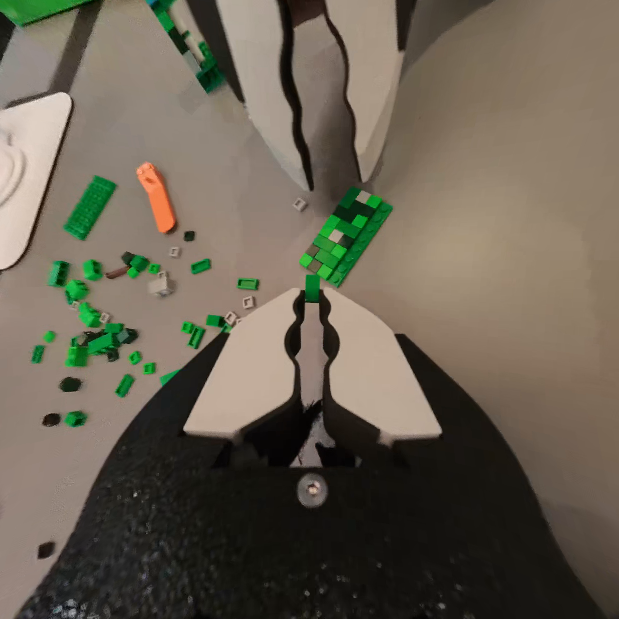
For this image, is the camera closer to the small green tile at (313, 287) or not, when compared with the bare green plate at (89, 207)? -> Yes.
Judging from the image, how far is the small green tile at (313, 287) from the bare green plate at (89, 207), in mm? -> 263 mm.
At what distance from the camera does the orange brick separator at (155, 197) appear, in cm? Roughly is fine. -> 23 cm.
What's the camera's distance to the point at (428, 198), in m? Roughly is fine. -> 0.17 m.
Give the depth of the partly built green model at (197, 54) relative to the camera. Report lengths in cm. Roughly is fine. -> 23 cm.
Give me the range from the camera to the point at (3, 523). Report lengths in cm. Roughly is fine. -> 20 cm.
